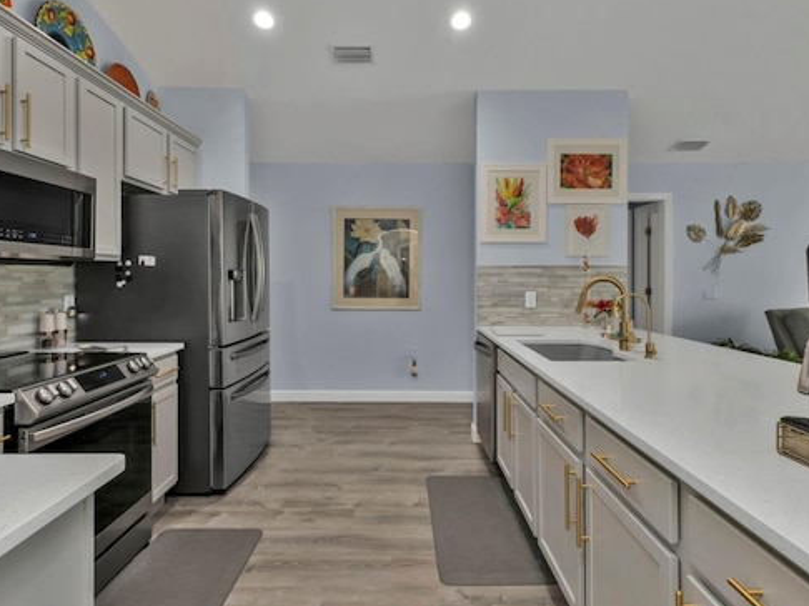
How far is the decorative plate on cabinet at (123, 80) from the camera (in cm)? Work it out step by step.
Endpoints: (104, 68), (140, 94)
True span ≈ 30.2 cm
Span in the image = √((140 - 104)² + (94 - 68)²) = 44 px
Focal length ≈ 540 px
Depth = focal length · true span / span in the image = 540 · 30.2 / 44 = 370.6 cm
